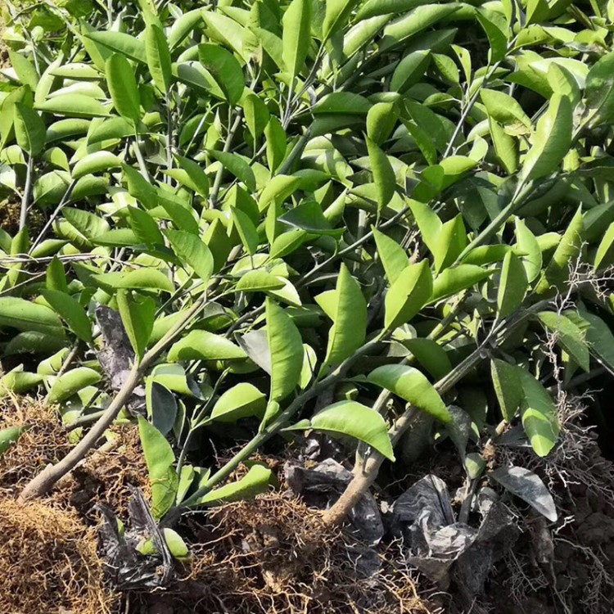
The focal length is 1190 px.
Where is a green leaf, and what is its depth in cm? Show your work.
Location: (282, 351)
Edges: (278, 305), (286, 395)
Size in the image = √((286 − 278)² + (395 − 305)²) = 90 px
True size ≈ 6.3 cm
Distance = focal length × true size / size in the image = 1190 × 6.3 / 90 = 83.3 cm
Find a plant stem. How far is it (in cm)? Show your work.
Location: (107, 415)
Edges: (25, 500), (205, 297)
Size in the image = √((205 − 25)² + (500 − 297)²) = 271 px
True size ≈ 19.6 cm
Distance = focal length × true size / size in the image = 1190 × 19.6 / 271 = 86.1 cm
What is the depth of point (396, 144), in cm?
104.4
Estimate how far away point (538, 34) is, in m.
1.028
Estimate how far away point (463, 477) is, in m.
0.934
